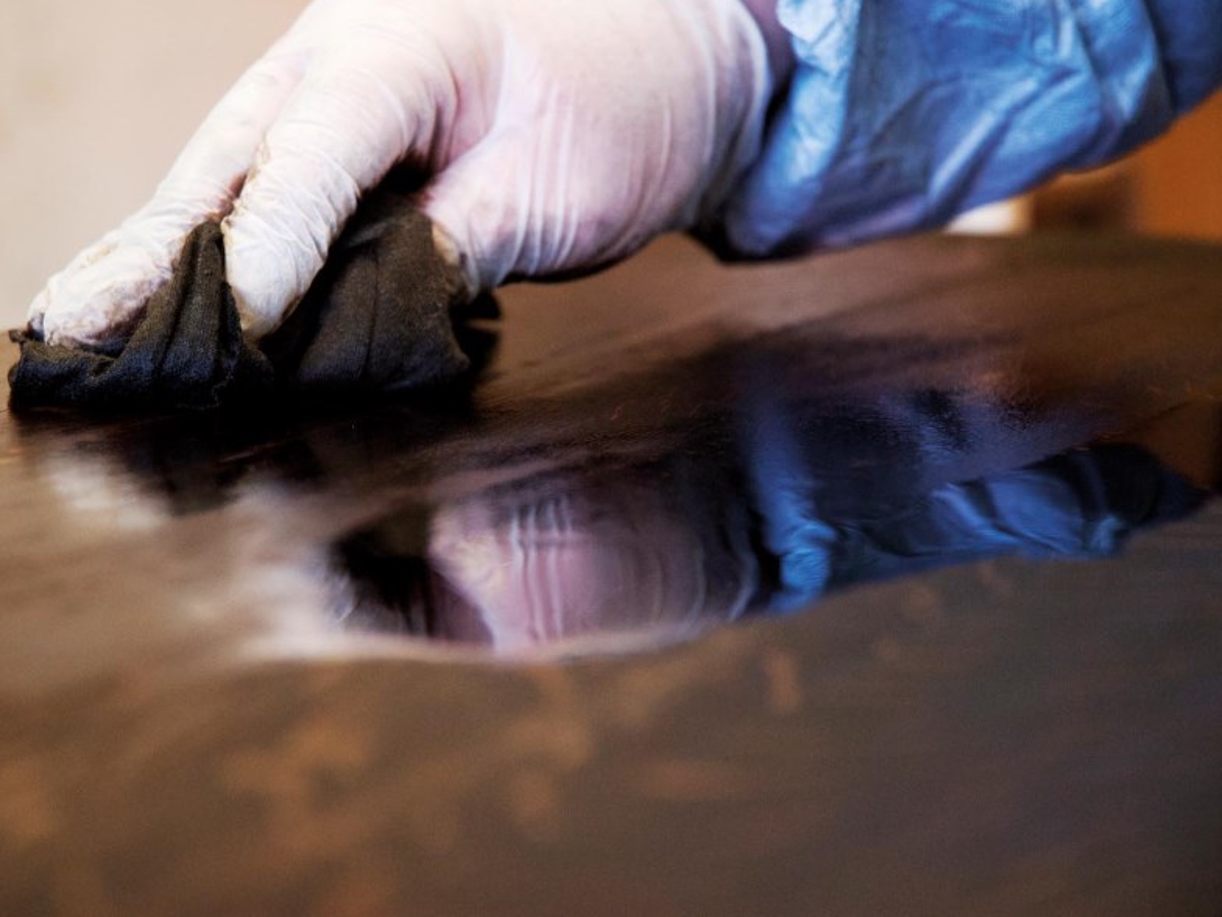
Question: The folded black rag at x=314, y=348 to the point at x=271, y=690, how far?
Answer: 0.153 m

Question: Tell me if the folded black rag at x=314, y=348 is nearer to the camera than 0.2 m.
Answer: no

Question: Tell me the distance from the camera to the point at x=817, y=719.
Answer: 0.273 m

Question: How far is the point at x=996, y=142 to the point at x=239, y=278?
Answer: 0.243 m

Question: Find the distance between the point at x=239, y=278 and the camera.
Answer: 0.417 m

Question: Distance of the point at x=996, y=142 from the lens?
Answer: 0.557 m

Question: Estimate depth: the point at x=271, y=690.
Answer: 0.283 m

